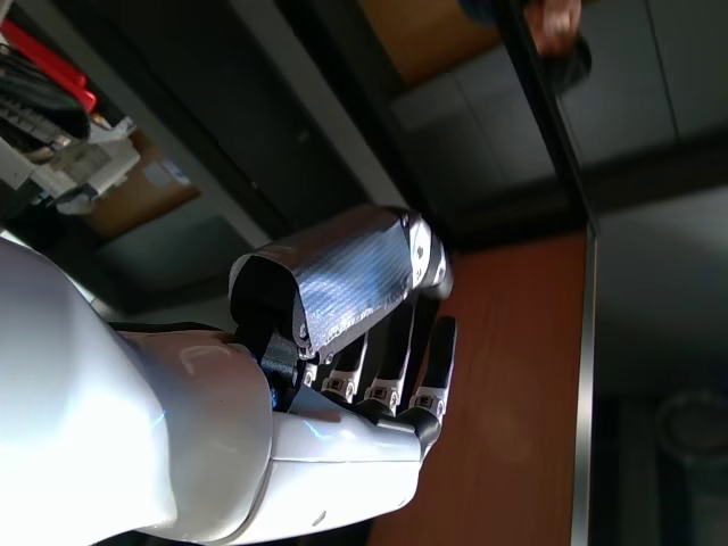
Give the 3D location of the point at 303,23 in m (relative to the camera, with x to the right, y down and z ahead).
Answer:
(-0.096, -0.376, 0.659)

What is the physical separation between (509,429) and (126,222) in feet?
11.986

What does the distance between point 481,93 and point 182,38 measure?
153.1 centimetres

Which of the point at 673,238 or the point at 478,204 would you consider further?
the point at 478,204

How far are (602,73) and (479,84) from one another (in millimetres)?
531

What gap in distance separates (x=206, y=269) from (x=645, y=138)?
309.9cm

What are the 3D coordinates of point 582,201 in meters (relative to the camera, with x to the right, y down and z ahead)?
(0.351, -0.121, 0.723)

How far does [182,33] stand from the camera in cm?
223.9

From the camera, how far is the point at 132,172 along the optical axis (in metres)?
3.129

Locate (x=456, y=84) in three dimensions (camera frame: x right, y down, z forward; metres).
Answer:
(0.416, -0.896, 2.079)

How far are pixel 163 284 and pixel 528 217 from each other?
3803 mm

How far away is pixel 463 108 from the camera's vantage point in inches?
84.63

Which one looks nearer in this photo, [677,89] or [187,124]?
[677,89]

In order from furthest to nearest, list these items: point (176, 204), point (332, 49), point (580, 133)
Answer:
point (176, 204) → point (580, 133) → point (332, 49)

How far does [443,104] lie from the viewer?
216.6cm

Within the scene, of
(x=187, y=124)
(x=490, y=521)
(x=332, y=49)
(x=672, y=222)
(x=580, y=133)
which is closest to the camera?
(x=490, y=521)

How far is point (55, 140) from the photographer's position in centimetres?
110.8

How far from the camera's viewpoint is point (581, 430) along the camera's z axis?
19.84 inches

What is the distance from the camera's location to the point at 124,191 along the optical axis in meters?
3.297

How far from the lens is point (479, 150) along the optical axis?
7.500 feet

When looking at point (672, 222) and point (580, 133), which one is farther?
point (580, 133)

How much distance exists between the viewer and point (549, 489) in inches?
18.76

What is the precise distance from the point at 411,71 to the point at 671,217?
1.336 metres
